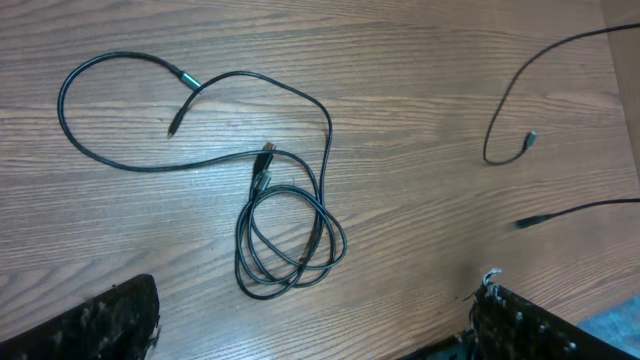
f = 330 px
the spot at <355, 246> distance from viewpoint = 439 mm
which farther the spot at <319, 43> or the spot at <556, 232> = The spot at <556, 232>
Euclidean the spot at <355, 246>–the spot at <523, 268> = 327 mm
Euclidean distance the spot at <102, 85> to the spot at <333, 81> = 278 mm
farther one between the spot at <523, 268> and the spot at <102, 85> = The spot at <523, 268>
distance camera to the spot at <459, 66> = 549 mm
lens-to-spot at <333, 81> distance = 455 mm
